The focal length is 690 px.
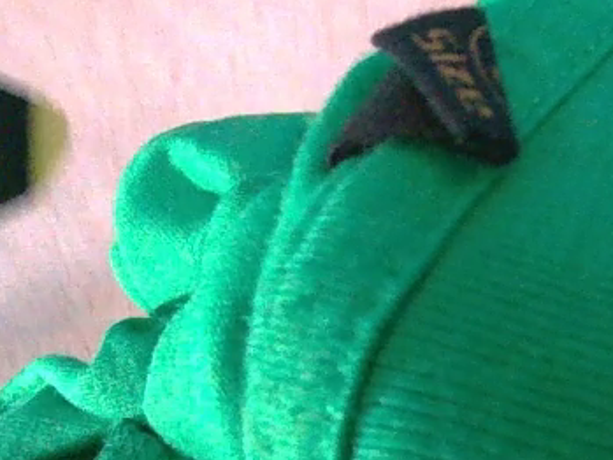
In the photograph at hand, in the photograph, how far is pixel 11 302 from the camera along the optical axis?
402 millimetres

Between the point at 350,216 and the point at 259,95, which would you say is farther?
the point at 259,95

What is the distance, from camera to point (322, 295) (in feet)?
0.201

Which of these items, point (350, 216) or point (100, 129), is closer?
point (350, 216)

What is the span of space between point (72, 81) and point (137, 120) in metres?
0.059

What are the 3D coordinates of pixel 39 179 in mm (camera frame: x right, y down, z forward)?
(-89, -17, 240)

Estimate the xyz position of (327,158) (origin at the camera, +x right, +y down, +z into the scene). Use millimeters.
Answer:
(2, -7, 70)

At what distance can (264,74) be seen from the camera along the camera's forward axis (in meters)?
0.471

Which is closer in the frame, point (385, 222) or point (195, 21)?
point (385, 222)

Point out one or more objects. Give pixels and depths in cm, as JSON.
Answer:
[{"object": "small dark tag", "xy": [447, 88], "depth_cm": 6.6}]

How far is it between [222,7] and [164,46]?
2.05 inches

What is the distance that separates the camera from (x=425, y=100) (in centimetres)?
6.7

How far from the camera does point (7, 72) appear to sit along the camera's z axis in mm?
490

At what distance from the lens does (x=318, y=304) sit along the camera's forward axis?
0.061 meters

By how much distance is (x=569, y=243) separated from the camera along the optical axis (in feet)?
0.201

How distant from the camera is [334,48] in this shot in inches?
18.82
